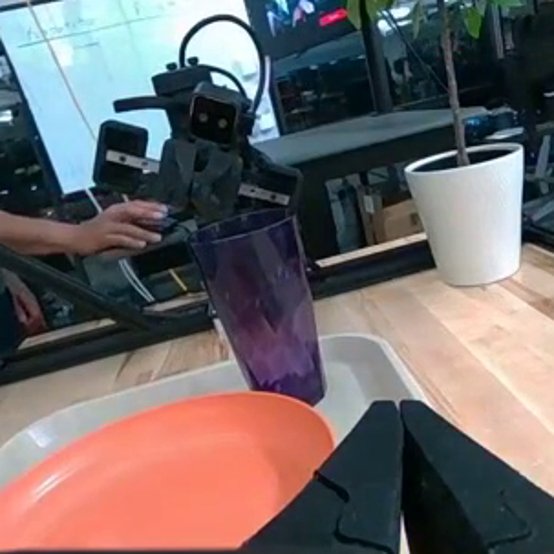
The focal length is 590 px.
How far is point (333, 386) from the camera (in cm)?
53.4
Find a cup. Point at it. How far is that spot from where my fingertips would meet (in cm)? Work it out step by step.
Where the fingertips would meet: pixel (403, 422), depth ≈ 10.9 cm
Cup: pixel (249, 255), depth ≈ 45.5 cm
Forward = object depth − fingertip depth = 45.5 − 10.9 = 34.6 cm
Right of the fingertips ≈ -8.4 cm
Down from the fingertips ≈ -7.0 cm
Total distance = √(forward² + right² + down²) = √(34.6² + (-8.4)² + (-7.0)²) = 36.3 cm
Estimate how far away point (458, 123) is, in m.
0.661
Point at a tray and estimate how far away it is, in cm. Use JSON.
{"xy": [366, 373], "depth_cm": 53.2}
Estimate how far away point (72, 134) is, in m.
3.233
